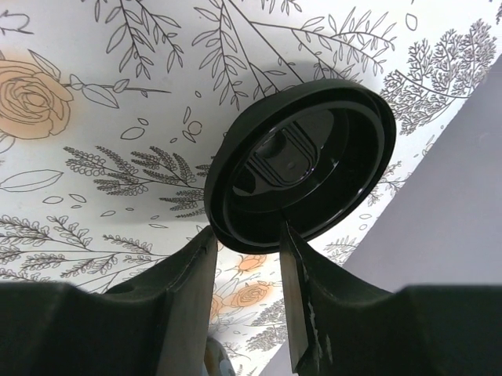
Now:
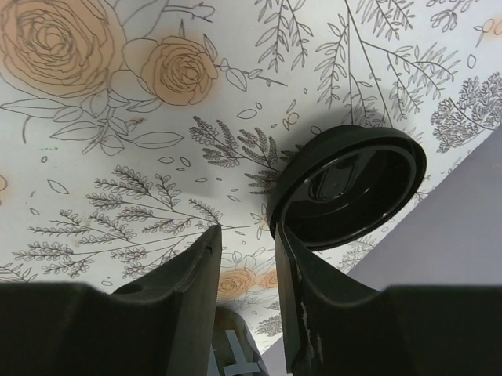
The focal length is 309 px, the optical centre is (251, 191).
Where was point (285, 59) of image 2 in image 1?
[154, 62]
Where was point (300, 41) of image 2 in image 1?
[166, 36]
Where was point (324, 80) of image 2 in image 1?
[218, 77]
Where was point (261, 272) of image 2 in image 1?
[227, 294]
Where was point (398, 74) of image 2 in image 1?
[316, 54]
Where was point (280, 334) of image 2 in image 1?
[277, 346]
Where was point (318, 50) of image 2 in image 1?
[195, 43]
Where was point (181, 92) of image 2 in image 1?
[33, 122]
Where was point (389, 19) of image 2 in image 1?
out of view
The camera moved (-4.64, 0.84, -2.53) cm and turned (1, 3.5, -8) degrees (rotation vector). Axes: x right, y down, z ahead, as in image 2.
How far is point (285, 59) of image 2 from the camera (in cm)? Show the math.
Match in image 1: (154, 62)
Lens distortion: small
Corrected for the turn = (154, 62) rotated by (-1, -3.5, 8) degrees = (153, 52)
Disparity in x = 153 - 285 = -132 px
Pixels from centre = 153 - 251 = -98 px
Depth = (focal length * move right - pixels from centre * move ahead) / disparity = (309 * (-4.64) - (-98) * (-2.53)) / (-132) = (-1433.76 - 247.94) / (-132) = -1681.7 / (-132) = 12.7 cm
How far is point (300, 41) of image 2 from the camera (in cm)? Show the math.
Match in image 1: (166, 36)
Lens distortion: small
Corrected for the turn = (166, 36) rotated by (-1, -3.5, 8) degrees = (169, 28)
Disparity in x = 169 - 300 = -131 px
Pixels from centre = 169 - 251 = -82 px
Depth = (focal length * move right - pixels from centre * move ahead) / disparity = (309 * (-4.64) - (-82) * (-2.53)) / (-131) = (-1433.76 - 207.46) / (-131) = -1641.22 / (-131) = 12.5 cm
